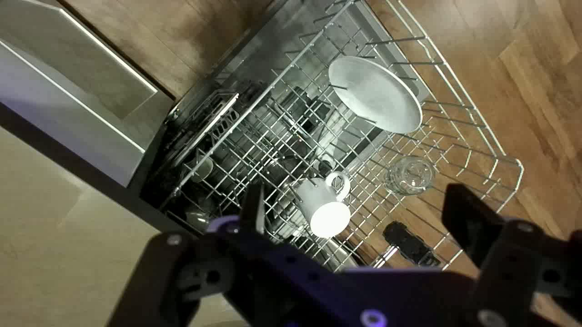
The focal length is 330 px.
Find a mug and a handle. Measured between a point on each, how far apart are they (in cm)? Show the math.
Mug: pixel (324, 210), depth: about 62.0 cm
Handle: pixel (336, 174), depth: about 67.7 cm
Difference across the image: about 7.3 cm
Depth difference = 67.7 - 62.0 = 5.7 cm
Straight-line distance = sqrt(difference across the image^2 + depth difference^2) = sqrt(7.3^2 + 5.7^2) = 9.3 cm
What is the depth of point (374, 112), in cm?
66.1
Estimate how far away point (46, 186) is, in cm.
30.5
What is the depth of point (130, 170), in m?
0.439
